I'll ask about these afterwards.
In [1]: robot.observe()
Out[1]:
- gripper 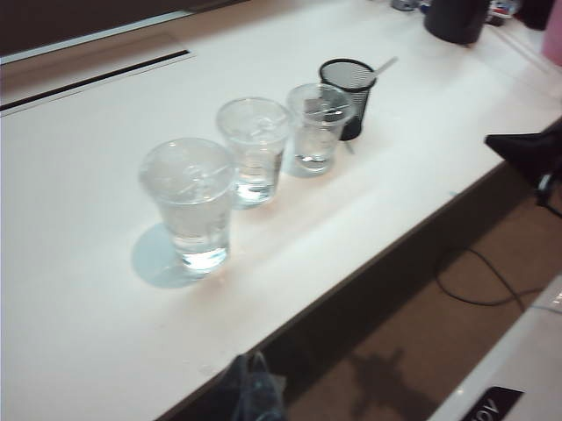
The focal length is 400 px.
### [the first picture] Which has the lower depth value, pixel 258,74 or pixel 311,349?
Pixel 258,74

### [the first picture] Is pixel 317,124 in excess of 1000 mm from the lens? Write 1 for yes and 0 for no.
0

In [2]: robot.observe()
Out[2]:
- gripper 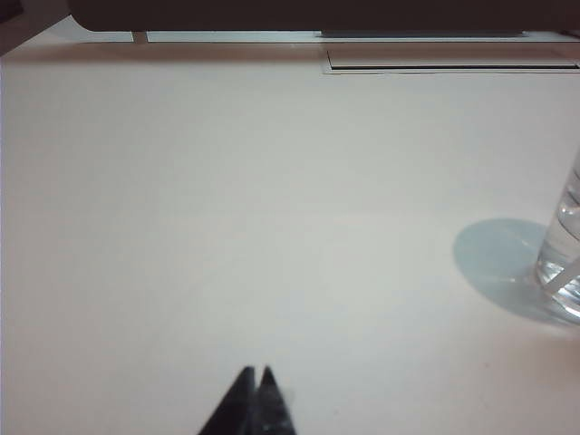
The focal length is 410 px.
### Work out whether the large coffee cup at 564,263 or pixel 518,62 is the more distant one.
Pixel 518,62

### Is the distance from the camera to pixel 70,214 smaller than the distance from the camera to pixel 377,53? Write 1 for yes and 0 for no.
1

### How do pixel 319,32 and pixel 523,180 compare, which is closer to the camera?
Pixel 523,180

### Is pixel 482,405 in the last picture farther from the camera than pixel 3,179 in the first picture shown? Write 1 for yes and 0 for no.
0

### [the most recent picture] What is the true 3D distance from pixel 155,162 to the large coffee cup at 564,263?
348 mm

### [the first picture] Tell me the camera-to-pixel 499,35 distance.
978 mm

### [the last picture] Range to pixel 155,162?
405 mm

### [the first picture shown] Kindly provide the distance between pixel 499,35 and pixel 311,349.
983 mm

